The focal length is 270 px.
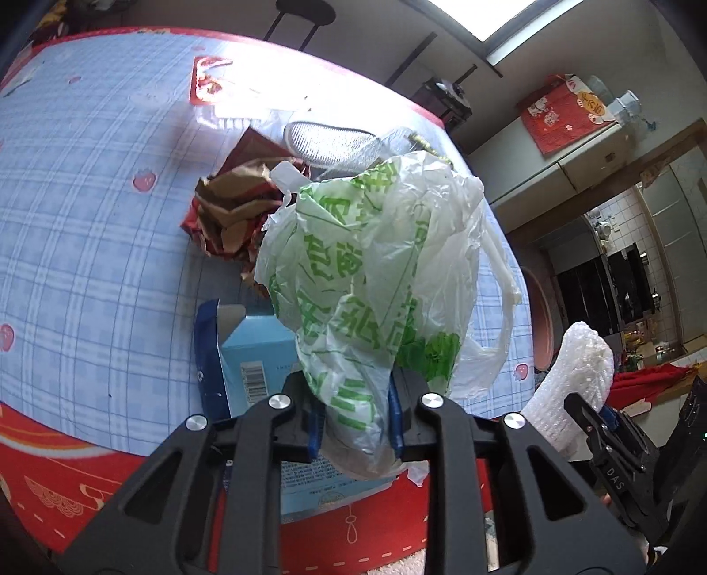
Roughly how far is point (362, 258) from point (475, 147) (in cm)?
216.0

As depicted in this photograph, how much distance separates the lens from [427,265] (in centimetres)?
9.5

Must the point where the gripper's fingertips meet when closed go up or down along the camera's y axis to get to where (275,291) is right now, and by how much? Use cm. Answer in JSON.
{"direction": "up", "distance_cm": 3.2}

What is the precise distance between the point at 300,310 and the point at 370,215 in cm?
4.1

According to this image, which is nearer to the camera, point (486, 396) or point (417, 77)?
point (486, 396)

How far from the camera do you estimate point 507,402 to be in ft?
1.059

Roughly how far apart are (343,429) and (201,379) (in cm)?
13.2

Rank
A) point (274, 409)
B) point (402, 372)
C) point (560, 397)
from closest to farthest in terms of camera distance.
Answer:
1. point (274, 409)
2. point (402, 372)
3. point (560, 397)

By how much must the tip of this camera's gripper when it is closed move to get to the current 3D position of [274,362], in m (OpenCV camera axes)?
(-0.056, 0.021, 0.052)

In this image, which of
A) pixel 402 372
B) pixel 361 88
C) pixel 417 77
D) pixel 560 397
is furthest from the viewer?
pixel 417 77

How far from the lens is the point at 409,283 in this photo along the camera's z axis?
8.5 cm

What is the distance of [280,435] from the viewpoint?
0.216 feet

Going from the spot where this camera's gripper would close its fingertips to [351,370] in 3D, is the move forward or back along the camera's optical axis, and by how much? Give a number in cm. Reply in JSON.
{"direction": "back", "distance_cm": 4.5}

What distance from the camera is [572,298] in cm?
250.9

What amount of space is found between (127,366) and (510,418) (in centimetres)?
22.9

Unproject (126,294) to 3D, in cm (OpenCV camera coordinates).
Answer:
(-17.8, 0.8, 15.8)

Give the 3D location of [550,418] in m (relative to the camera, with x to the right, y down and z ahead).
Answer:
(0.174, 0.119, 0.172)

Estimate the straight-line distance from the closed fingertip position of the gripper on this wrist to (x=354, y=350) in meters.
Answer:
0.046

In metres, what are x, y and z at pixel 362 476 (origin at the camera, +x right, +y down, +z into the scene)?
(0.003, 0.078, 0.090)

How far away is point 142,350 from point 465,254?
0.217 meters

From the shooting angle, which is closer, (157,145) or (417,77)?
(157,145)

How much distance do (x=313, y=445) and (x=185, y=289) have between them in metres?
0.178

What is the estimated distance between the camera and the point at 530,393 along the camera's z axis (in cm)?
32.8

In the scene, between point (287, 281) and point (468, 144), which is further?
point (468, 144)

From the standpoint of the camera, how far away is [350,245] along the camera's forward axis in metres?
0.088

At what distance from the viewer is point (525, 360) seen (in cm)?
34.6

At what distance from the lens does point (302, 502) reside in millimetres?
148
